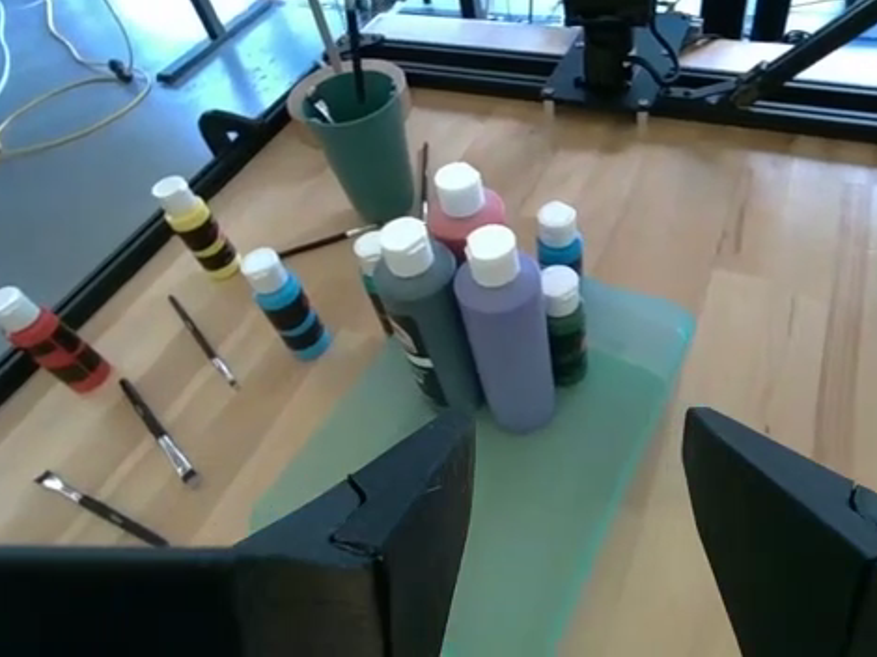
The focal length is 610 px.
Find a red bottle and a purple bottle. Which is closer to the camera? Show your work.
Red bottle: pixel (41, 336), depth ≈ 45.1 cm
Purple bottle: pixel (499, 280), depth ≈ 32.7 cm
Comparison: 32.7 < 45.1
Closer: purple bottle
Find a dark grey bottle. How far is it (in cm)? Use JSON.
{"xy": [415, 271], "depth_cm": 33.7}
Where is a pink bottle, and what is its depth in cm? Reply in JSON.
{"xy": [469, 206], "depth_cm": 36.3}
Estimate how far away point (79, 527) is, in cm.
42.3
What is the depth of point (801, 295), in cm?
48.3
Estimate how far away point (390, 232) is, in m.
0.33
